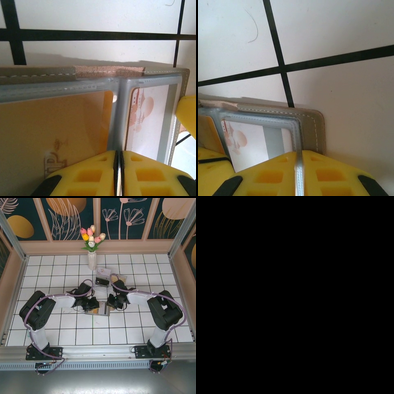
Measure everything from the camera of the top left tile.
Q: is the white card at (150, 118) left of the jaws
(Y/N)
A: N
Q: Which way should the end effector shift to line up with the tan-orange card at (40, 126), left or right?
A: left
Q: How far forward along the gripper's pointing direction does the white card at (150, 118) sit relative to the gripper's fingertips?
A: 0.8 inches
